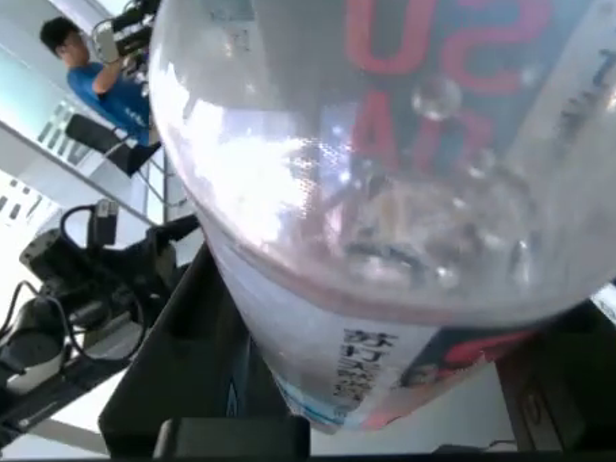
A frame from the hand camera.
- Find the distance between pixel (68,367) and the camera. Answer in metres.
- Roughly 0.455 metres from the viewpoint.
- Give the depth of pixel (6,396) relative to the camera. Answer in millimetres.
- It's 455 millimetres away.
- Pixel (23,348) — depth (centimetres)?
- Maybe 43.1 centimetres.
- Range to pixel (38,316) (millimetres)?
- The depth is 436 millimetres.
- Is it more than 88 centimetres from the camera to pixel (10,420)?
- no
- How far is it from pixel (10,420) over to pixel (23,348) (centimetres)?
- Approximately 9.3 centimetres.
